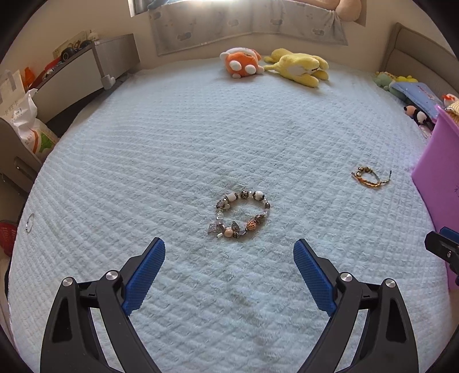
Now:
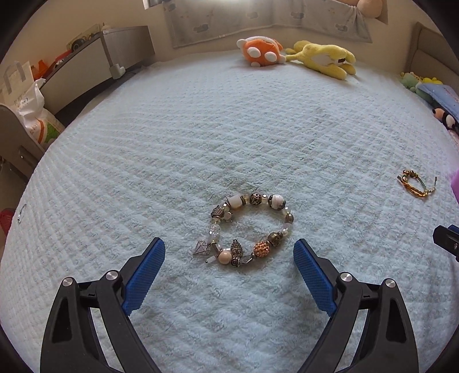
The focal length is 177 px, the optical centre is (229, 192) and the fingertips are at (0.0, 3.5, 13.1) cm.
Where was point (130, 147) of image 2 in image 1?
[140, 158]
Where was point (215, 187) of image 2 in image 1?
[216, 188]
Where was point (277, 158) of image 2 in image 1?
[257, 165]
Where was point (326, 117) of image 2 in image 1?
[296, 129]
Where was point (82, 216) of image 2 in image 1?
[107, 217]
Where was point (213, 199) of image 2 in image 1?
[216, 196]
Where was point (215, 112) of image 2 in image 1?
[208, 129]
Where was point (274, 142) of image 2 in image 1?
[254, 152]
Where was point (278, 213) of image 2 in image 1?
[259, 202]
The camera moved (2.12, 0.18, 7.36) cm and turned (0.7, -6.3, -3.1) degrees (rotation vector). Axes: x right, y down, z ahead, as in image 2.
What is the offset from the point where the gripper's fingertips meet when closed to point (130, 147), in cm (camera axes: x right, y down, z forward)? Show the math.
In image 1: (140, 158)
Lens distortion: too large to triangulate
Depth by eye ≈ 21.9 cm
Right of the camera ≈ -14.3 cm
Down from the camera ≈ -6.4 cm
Offset = (right, down, depth) − fingertips = (-14.3, -6.4, 21.9) − (0.0, 3.5, 13.1) = (-14.3, -9.9, 8.8) cm
If I closed now, would that point be between the fingertips? no
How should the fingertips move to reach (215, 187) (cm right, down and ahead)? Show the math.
In image 1: (216, 188)
Lens distortion: small
Corrected for the turn = (216, 188) rotated by (-0.7, 6.3, 3.1) degrees = (236, 190)
Shift in x = 236 − 215 = 21 px
Pixels from centre = 236 − 229 = 7 px
Depth = (focal length × move right − pixels from centre × move ahead) ÷ shift = (177 × 2.12 − 7 × 7.36) ÷ 21 = (375.24 − 51.52) ÷ 21 = 323.72 ÷ 21 = 15.4 cm
Right of the camera = (x − centre x) × depth ÷ focal length = (215 − 229) × 15.4 ÷ 177 = -1.2 cm
Down from the camera = (y − centre y) × depth ÷ focal length = (187 − 192) × 15.4 ÷ 177 = -0.4 cm
Offset = (right, down, depth) − fingertips = (-1.2, -0.4, 15.4) − (0.0, 3.5, 13.1) = (-1.2, -3.9, 2.3) cm
If I closed now, would that point be between the fingertips? no
